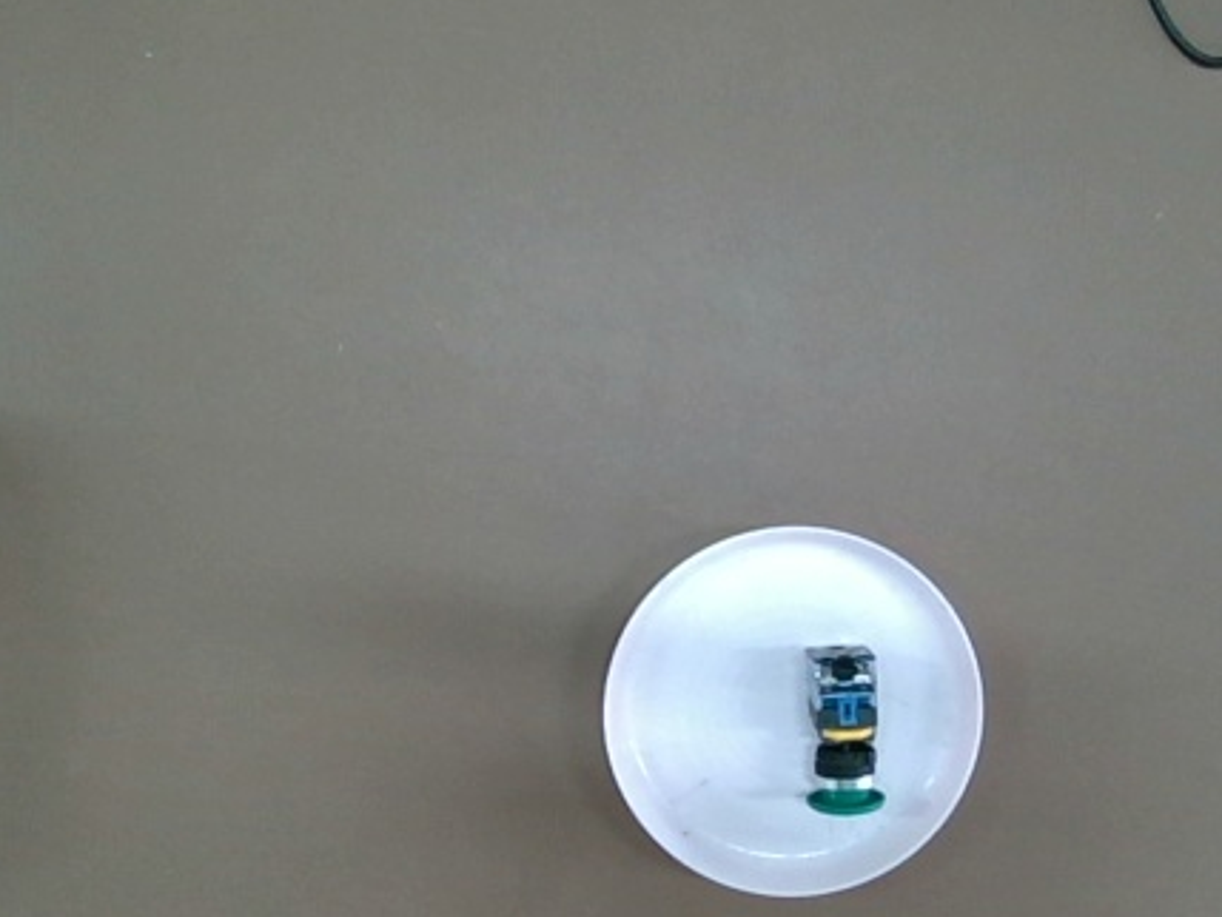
[request] How broad is the white plate located at 705,710?
1: 18.5 centimeters
2: 9.3 centimeters
3: 72.7 centimeters
4: 36.6 centimeters
[reply] 1
[request] How far is the white plate located at 705,710 from me, looking through this camera?
1: 55.2 centimeters
2: 32.5 centimeters
[reply] 1
